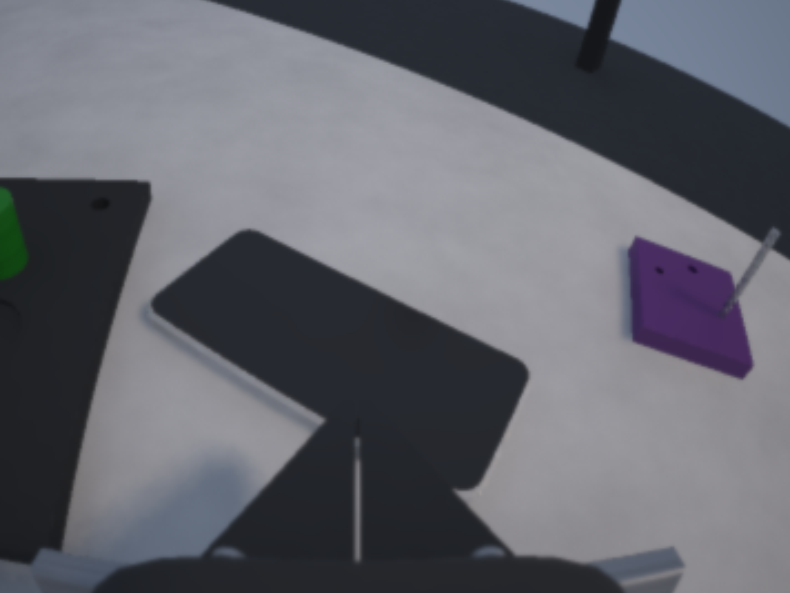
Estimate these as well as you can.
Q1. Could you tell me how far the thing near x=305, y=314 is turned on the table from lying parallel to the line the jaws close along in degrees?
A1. 30

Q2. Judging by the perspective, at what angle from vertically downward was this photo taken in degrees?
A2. 47

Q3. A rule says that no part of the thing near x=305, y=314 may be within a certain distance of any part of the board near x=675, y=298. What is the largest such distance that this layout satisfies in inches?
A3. 3

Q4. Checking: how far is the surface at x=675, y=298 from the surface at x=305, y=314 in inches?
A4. 7

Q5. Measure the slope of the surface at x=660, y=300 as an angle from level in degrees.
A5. 0

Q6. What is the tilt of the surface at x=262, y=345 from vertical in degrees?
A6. 90

